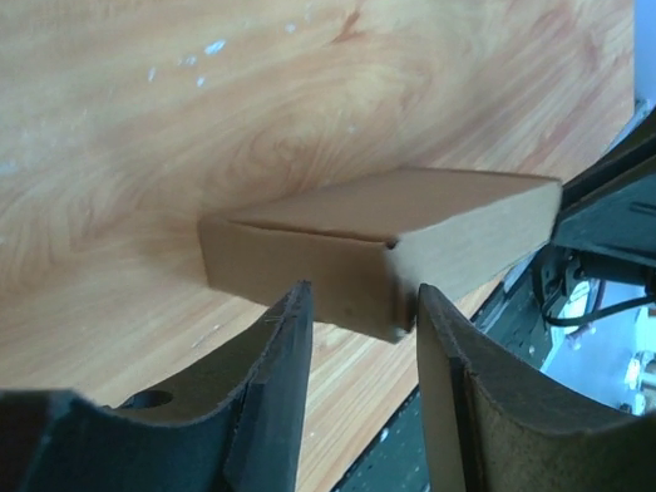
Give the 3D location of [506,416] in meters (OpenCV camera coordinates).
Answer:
(0.021, 0.020, 0.064)

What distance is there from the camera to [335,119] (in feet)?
0.784

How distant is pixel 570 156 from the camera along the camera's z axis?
0.478 m

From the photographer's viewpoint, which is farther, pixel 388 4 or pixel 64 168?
pixel 388 4

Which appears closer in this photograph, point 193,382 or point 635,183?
point 193,382

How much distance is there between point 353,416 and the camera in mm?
278

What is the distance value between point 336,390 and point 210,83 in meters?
0.154

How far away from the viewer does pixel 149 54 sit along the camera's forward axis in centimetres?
17.1

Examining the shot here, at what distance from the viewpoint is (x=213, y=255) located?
0.194m

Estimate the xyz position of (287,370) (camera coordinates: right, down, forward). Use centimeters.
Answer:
(-0.7, 2.3, 10.3)

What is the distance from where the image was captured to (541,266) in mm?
429

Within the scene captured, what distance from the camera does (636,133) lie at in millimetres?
249

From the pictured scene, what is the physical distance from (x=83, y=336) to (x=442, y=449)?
0.386 feet

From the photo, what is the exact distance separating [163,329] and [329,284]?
0.215 feet

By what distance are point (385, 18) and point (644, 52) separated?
0.543 m

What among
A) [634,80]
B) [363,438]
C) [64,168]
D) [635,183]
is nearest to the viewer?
[64,168]

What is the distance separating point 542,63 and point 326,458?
1.070 ft

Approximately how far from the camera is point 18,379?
157 millimetres

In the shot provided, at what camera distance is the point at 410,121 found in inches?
11.08

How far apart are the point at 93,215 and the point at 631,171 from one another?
215mm

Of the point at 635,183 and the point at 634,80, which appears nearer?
the point at 635,183

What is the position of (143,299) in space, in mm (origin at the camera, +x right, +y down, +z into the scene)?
(-60, 17, 182)

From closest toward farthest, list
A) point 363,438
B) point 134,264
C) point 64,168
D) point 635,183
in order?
point 64,168 < point 134,264 < point 635,183 < point 363,438
